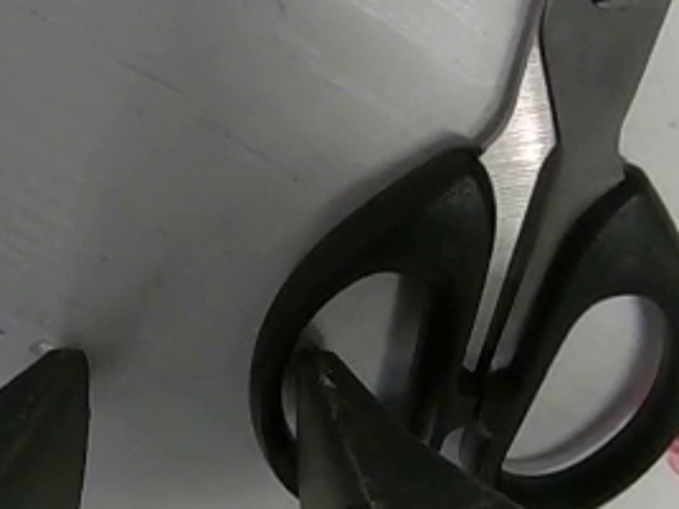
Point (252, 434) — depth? 15.6 cm.
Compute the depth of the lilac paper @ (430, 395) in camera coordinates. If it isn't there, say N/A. N/A
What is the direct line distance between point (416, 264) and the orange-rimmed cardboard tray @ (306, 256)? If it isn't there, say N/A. N/A
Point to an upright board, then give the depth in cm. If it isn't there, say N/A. N/A
